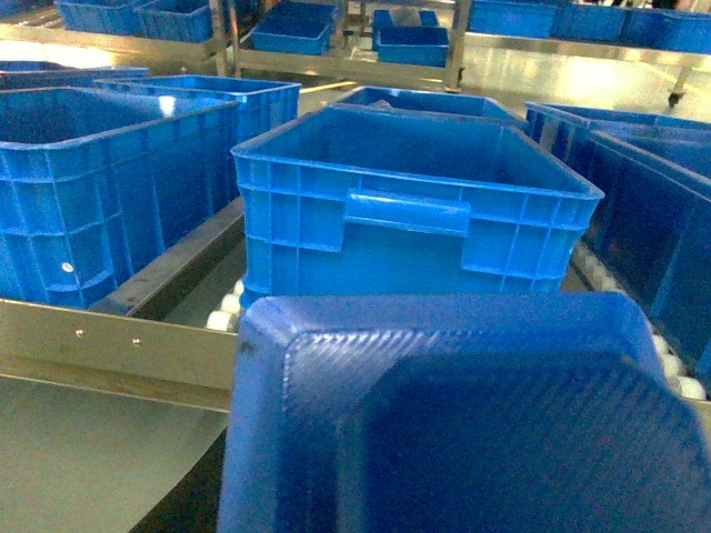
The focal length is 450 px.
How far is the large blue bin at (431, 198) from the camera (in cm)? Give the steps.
Physical size ≈ 30.5 cm
Opposite edges: (246, 207), (598, 190)
Size in the image = √((598 - 246)² + (207 - 190)²) = 352 px
Distance from the camera = focal length × physical size / size in the image = 450 × 30.5 / 352 = 39.0 cm
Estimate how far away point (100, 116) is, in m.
0.769
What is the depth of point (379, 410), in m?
0.094
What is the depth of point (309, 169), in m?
0.378
